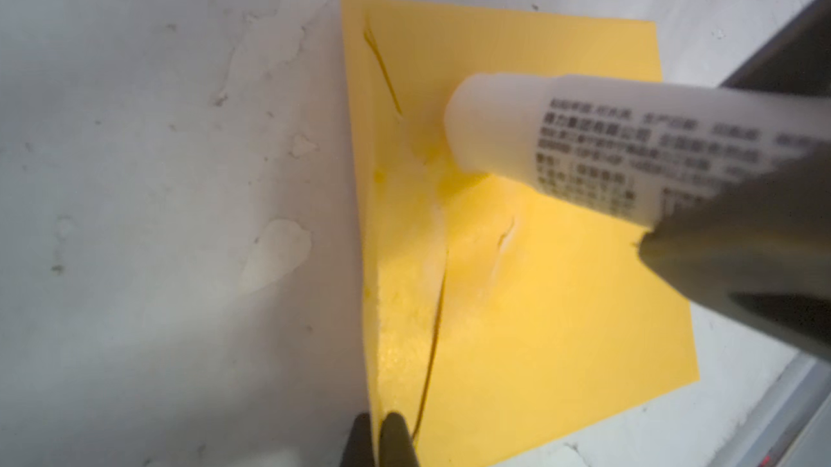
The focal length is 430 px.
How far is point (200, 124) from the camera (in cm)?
8.8
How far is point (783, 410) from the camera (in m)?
0.160
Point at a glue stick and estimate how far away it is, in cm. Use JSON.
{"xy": [634, 148], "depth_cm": 7.3}
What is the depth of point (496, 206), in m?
0.112
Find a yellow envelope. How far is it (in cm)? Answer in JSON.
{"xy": [523, 329], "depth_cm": 11.4}
